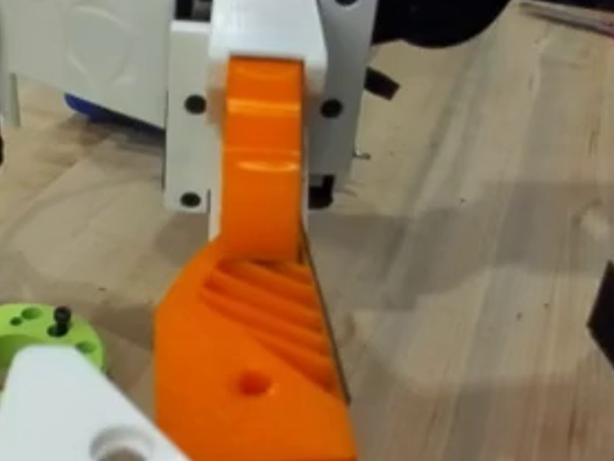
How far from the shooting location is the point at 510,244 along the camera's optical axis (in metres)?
0.52

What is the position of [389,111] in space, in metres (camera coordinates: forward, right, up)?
(0.656, 0.064, 0.094)

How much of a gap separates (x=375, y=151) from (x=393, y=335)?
20.3 centimetres

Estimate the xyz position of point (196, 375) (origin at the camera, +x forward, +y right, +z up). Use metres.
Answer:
(0.165, -0.023, -0.030)

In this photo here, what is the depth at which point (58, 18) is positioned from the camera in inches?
11.45

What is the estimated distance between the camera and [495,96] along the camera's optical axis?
0.70m

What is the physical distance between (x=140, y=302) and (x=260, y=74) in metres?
0.26

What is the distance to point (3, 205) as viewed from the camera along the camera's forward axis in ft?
1.62

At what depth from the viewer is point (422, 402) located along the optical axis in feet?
1.29

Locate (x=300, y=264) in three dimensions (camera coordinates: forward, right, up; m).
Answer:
(0.196, -0.002, -0.008)

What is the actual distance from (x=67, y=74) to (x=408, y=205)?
0.29 meters

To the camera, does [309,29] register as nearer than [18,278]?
Yes

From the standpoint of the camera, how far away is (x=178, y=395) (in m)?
0.16

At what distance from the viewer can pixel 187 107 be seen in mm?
266

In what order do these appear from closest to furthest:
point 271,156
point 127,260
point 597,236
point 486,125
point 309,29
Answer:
point 271,156 < point 309,29 < point 127,260 < point 597,236 < point 486,125

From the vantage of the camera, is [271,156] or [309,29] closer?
[271,156]

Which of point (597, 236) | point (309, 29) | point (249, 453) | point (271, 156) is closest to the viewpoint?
point (249, 453)

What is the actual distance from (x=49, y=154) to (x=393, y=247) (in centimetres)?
24.6

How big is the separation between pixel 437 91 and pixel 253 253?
533mm

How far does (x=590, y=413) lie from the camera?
40.1 cm

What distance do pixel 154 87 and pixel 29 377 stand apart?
18.3 centimetres

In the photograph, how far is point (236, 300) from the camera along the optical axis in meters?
0.18

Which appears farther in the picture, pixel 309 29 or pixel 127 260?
pixel 127 260
